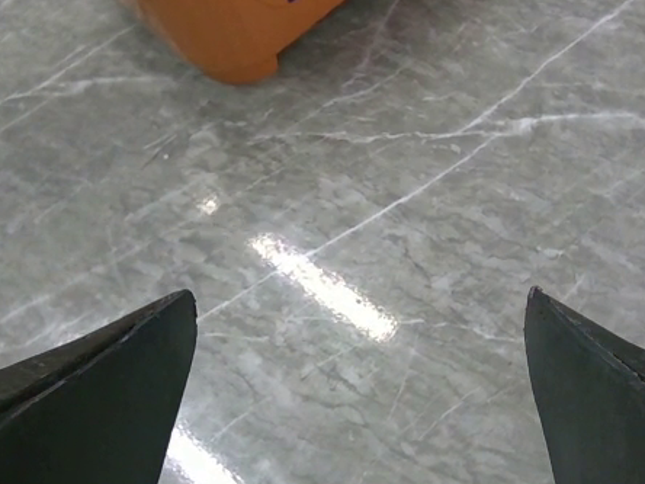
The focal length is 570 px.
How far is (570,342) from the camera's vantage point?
10.9 centimetres

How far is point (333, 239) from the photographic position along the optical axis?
1.356 ft

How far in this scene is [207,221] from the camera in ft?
1.45

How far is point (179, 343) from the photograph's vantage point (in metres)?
0.14

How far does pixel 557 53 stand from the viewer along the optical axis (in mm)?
435

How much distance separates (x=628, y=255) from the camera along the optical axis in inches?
14.33

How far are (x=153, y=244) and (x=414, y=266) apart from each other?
0.649ft

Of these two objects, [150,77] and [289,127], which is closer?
[289,127]

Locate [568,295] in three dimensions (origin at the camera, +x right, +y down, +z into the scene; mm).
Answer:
(162, 35, 363)

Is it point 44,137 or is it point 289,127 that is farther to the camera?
point 44,137

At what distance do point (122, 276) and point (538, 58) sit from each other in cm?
36.1

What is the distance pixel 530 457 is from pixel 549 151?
8.34 inches

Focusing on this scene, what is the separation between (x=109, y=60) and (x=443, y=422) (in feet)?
1.38

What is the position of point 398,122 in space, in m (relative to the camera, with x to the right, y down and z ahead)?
(0.060, -0.092, 0.440)

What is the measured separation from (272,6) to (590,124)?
0.817ft

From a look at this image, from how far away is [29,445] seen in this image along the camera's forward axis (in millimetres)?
85

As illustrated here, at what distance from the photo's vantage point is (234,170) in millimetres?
453

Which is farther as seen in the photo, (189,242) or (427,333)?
(189,242)

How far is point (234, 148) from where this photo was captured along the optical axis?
1.514 feet

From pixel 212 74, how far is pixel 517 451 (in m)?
0.36

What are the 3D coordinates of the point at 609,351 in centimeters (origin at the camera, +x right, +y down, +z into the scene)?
(5.1, 1.9, 9.7)

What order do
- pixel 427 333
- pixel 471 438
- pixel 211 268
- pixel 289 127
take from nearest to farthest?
pixel 471 438
pixel 427 333
pixel 211 268
pixel 289 127

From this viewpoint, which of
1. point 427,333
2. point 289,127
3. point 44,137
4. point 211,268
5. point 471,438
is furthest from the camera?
point 44,137
